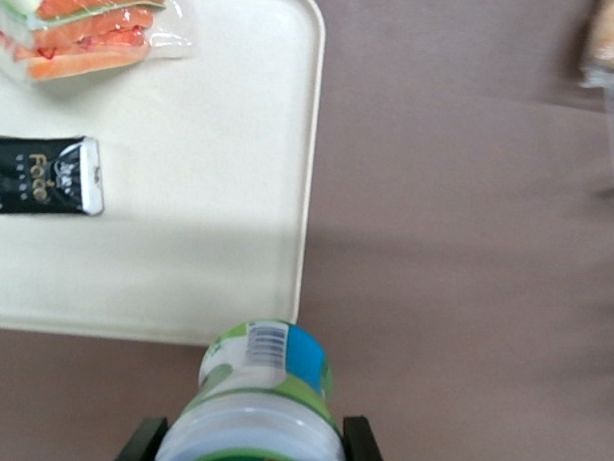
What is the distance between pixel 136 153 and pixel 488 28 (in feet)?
0.87

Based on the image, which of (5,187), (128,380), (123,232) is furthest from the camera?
(128,380)

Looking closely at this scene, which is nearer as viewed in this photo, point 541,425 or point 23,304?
point 23,304

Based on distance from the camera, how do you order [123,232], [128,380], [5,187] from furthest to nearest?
[128,380]
[123,232]
[5,187]

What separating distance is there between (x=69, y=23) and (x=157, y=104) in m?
0.09

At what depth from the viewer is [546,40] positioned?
1.222ft

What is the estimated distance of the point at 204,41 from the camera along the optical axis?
36.4 centimetres

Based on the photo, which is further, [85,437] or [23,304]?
[85,437]

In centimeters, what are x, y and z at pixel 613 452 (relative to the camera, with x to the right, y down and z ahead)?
(26.9, 19.5, 44.4)

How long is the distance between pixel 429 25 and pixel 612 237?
0.706 ft

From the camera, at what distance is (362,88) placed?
37.6 centimetres

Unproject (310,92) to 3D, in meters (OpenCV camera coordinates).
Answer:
(0.003, -0.098, 0.374)

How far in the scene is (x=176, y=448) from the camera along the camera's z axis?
0.386ft

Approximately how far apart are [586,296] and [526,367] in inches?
2.93

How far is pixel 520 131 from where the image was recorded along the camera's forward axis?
1.264ft

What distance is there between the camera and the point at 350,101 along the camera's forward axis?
0.38 meters

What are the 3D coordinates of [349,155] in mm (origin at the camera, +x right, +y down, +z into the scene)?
(31, -55, 386)

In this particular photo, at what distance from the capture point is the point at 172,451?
11.8cm

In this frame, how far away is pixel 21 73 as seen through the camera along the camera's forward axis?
277 millimetres

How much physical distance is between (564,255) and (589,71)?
14.0cm

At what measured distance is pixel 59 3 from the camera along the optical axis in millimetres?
274

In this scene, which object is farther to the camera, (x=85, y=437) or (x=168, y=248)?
(x=85, y=437)

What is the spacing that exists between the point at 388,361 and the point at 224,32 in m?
0.28
